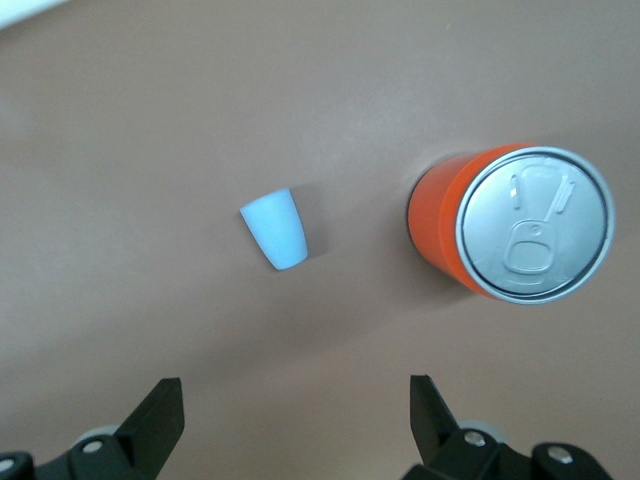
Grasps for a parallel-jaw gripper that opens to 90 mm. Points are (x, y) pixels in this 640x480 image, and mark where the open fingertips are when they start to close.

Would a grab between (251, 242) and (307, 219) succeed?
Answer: Yes

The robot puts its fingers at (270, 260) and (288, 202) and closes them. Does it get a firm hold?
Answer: No

